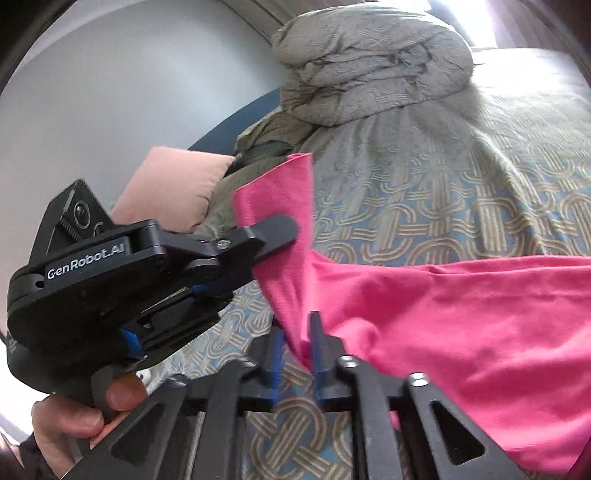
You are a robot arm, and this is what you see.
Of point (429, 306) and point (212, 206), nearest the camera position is point (429, 306).
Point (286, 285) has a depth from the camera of 114 mm.
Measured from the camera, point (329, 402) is 63 mm away.
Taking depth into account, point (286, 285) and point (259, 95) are 1658 mm apart.
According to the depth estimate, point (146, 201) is 628 mm from the camera.
